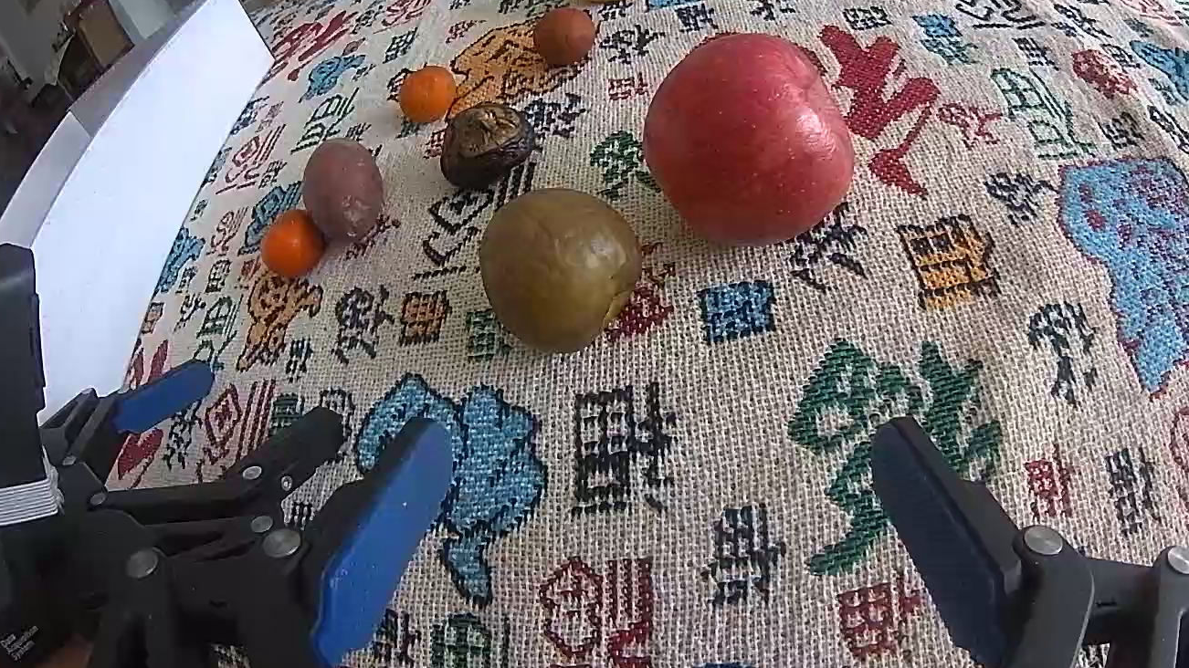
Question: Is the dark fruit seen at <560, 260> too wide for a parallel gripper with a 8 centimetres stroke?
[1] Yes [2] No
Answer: 2

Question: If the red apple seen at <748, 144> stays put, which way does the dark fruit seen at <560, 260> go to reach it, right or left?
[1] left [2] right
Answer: 2

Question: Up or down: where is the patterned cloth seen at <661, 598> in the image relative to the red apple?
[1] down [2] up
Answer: 1

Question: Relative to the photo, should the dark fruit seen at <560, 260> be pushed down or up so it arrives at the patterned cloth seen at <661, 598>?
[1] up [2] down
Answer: 2

